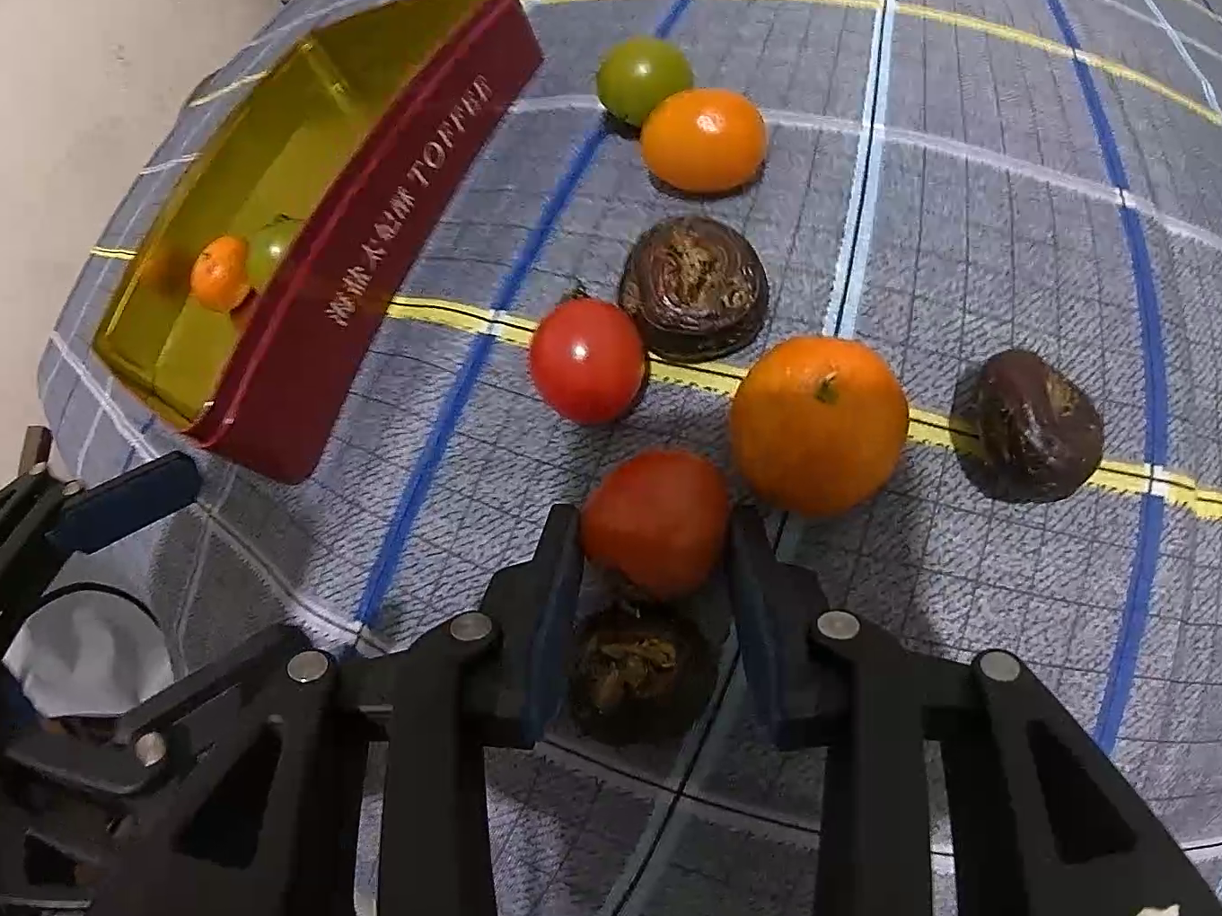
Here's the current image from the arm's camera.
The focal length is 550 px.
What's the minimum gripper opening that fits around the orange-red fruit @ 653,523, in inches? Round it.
1 in
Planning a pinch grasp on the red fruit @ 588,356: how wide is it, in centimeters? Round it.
3 cm
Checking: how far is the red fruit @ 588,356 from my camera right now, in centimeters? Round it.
13 cm
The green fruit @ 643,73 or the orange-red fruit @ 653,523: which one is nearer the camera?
the orange-red fruit
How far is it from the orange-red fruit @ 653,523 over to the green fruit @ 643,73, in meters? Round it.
0.15 m
